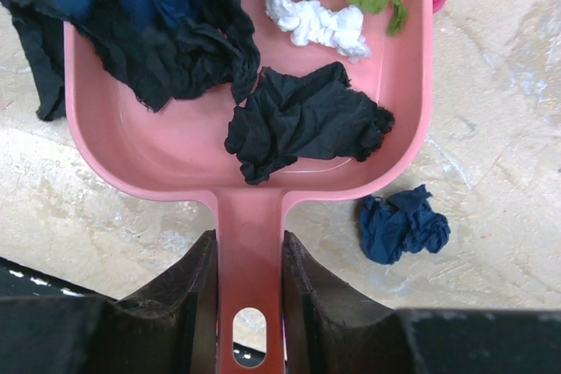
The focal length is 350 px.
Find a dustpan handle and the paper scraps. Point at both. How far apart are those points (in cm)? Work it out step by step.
Dustpan handle: at (250, 209), depth ≈ 13.0 cm
Paper scraps: at (304, 132), depth ≈ 14.3 cm
Gap across the image ≈ 3.8 cm
Depth gap = 14.3 - 13.0 = 1.3 cm
Distance = √(gap across the image² + depth gap²) = √(3.8² + 1.3²) = 4.0 cm
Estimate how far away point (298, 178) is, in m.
0.153
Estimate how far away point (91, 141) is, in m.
0.133
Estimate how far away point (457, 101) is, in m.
0.205
